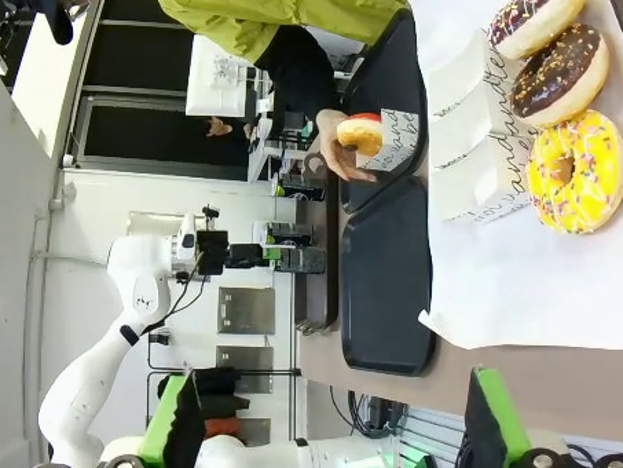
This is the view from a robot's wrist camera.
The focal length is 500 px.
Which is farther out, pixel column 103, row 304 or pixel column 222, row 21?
pixel column 103, row 304

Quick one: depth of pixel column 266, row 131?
11.1 ft

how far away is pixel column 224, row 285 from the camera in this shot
13.7 ft

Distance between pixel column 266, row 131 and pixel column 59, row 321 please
7.5 ft

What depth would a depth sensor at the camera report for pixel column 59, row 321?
12.3 ft

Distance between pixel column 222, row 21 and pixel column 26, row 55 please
12.2 ft

